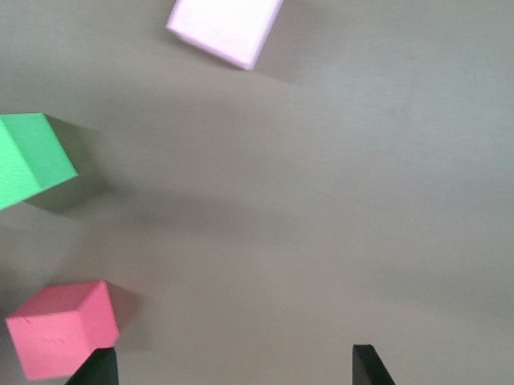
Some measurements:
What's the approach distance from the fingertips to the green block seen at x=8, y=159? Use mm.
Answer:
about 137 millimetres
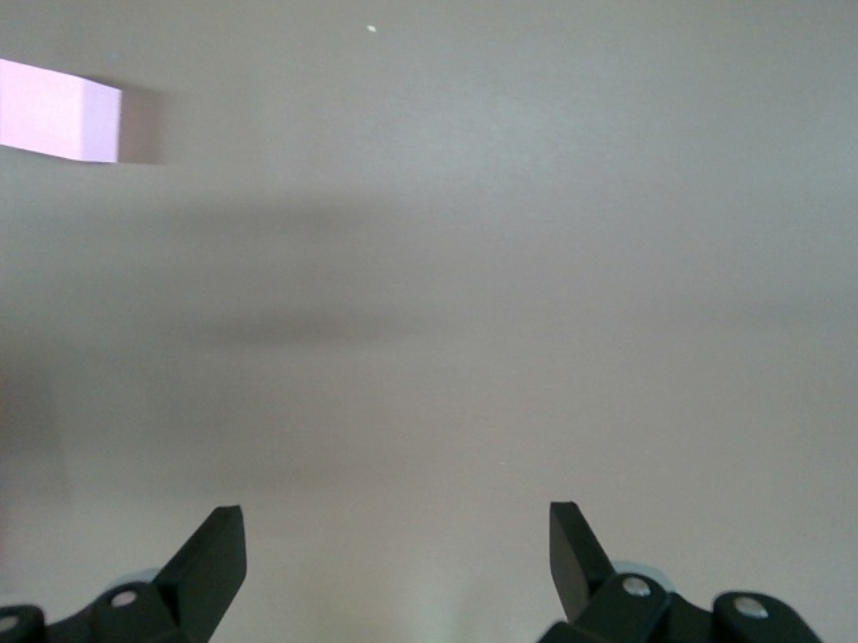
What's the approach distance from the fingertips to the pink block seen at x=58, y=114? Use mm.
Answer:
about 257 millimetres
